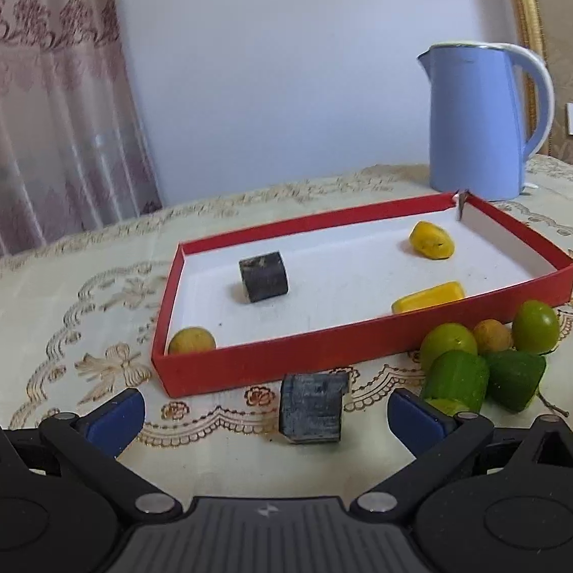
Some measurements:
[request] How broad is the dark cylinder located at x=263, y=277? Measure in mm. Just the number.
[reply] 35
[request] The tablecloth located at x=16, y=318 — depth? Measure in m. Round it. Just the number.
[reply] 0.37
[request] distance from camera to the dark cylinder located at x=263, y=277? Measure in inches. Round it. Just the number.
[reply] 12
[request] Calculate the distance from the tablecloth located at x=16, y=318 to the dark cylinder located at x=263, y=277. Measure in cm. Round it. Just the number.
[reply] 30
